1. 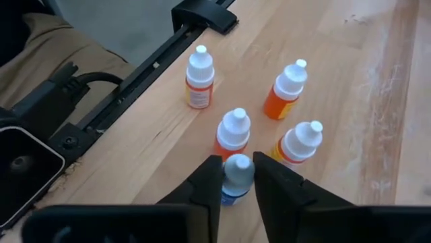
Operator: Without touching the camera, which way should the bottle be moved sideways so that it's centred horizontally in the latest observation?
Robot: left
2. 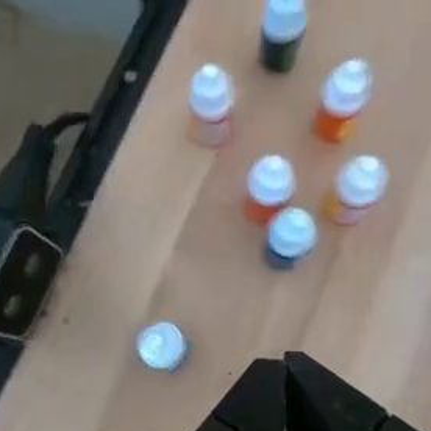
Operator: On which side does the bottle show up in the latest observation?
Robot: right
